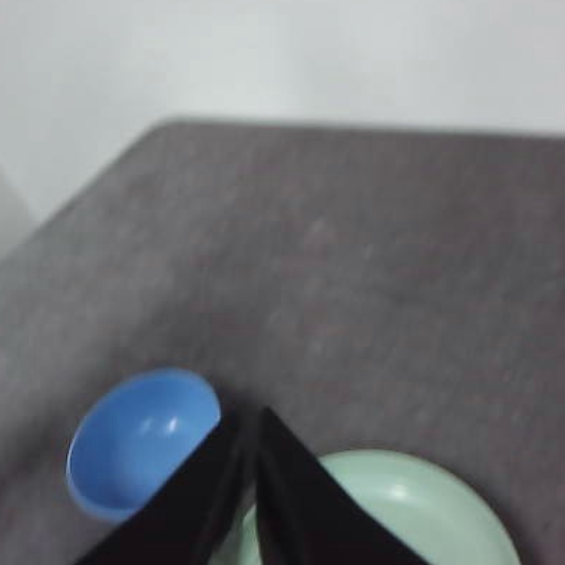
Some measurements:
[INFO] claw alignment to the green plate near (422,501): 12.6 centimeters right, 24.9 centimeters down
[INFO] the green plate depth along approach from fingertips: 27.3 centimeters
